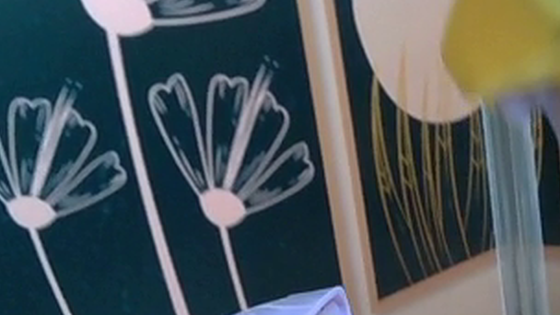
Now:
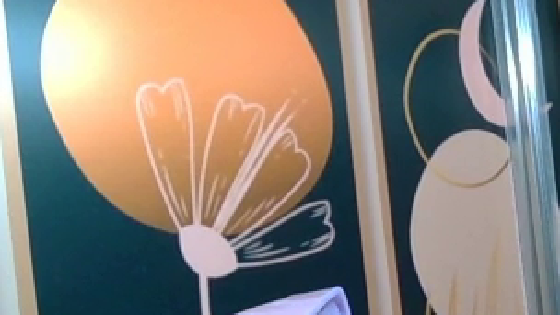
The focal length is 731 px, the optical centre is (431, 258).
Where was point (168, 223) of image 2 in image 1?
out of view
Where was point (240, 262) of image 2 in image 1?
[155, 18]
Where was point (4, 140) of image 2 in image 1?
out of view
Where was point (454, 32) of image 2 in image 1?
out of view
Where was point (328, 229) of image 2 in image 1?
out of view
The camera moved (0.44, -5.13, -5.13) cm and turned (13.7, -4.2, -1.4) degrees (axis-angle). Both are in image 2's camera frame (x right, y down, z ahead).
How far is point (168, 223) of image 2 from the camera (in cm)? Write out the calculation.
Same point in image 1: out of view, so can't triangulate
Depth ≈ 58.9 cm
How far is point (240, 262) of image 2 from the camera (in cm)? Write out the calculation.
Same point in image 1: (155, 18)
Lens distortion: small
Without the rotation = (155, 18) rotated by (-13.7, 4.2, 1.4) degrees = (230, 199)
Parallax in y = 199 - 262 = -63 px
Pixels from centre = 199 - 258 = -59 px
Depth = (focal length · move down - pixels from centre · move ahead) / parallax = (731 · (-5.13) - (-59) · (-5.13)) / (-63) = (-3750.03 - 302.67) / (-63) = -4052.7 / (-63) = 64.3 cm
